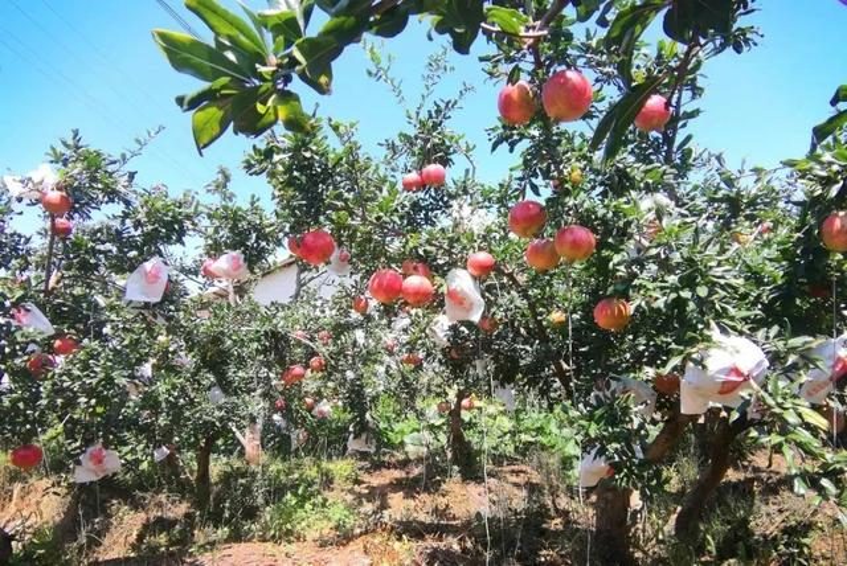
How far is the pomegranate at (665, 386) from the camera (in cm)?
266.2
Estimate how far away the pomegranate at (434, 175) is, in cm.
312.3
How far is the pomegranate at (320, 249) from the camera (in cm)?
261.1
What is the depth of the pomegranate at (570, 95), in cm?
139.2
